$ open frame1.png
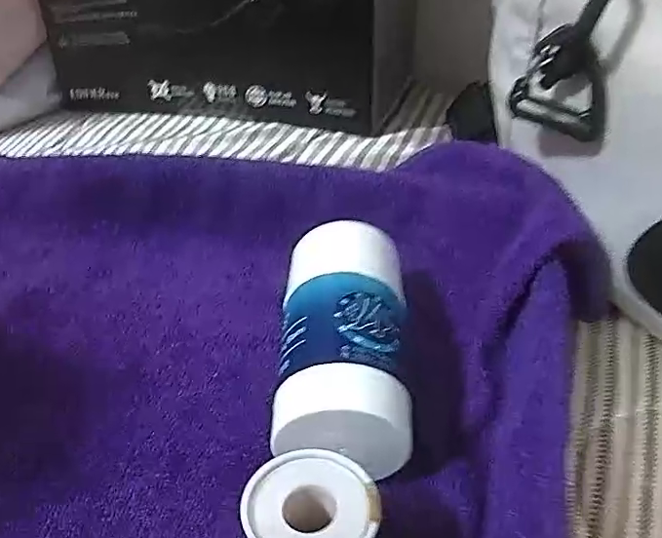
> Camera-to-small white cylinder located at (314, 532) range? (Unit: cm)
12.4
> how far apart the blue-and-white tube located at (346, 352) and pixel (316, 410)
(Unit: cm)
1.8
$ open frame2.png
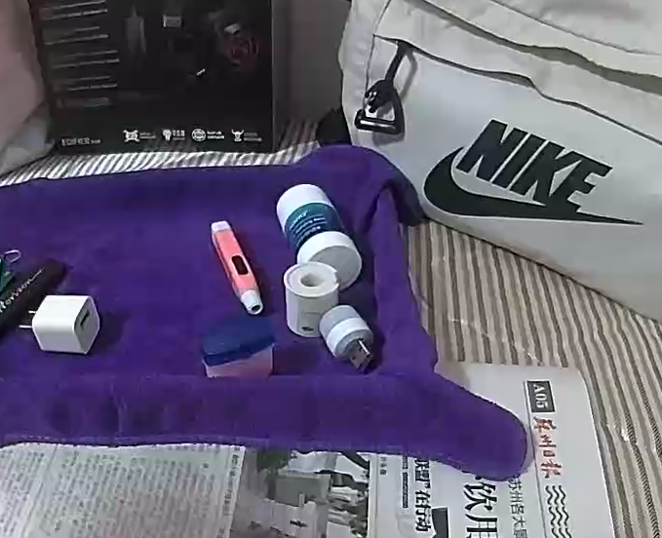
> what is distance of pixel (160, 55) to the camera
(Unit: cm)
47.3
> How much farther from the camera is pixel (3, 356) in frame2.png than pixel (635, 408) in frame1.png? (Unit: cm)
13.5
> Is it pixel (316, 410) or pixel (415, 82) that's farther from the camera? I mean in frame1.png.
pixel (415, 82)
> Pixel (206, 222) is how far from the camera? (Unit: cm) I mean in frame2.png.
42.0
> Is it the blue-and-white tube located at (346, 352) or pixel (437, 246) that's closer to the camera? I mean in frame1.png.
blue-and-white tube located at (346, 352)
